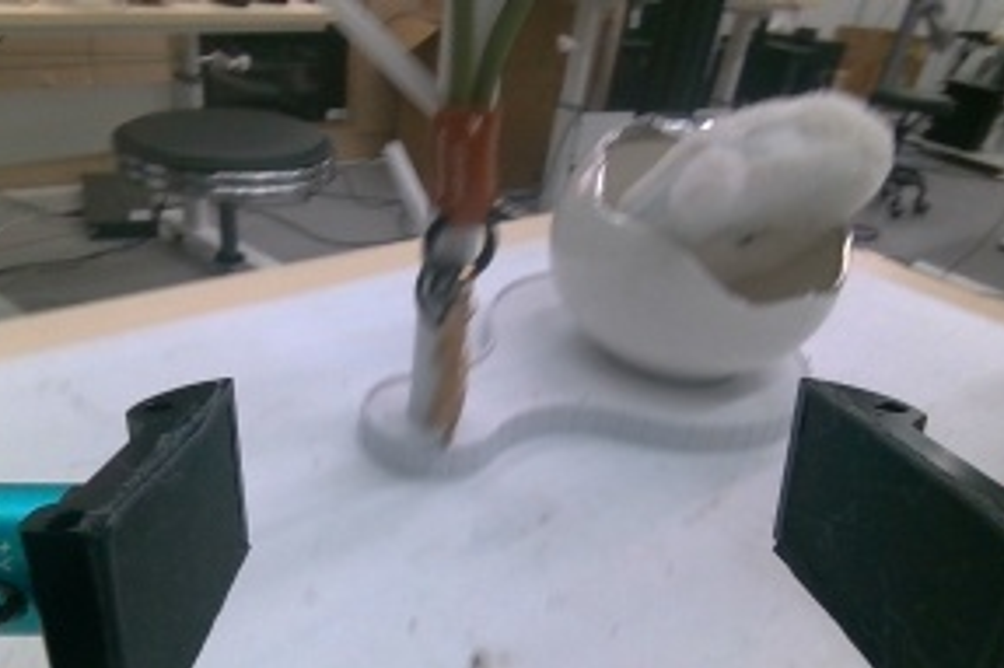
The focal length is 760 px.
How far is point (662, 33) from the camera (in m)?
1.57
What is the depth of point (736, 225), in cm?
30.7
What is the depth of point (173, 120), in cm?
111.8
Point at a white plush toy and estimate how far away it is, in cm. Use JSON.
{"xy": [767, 183], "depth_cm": 28.9}
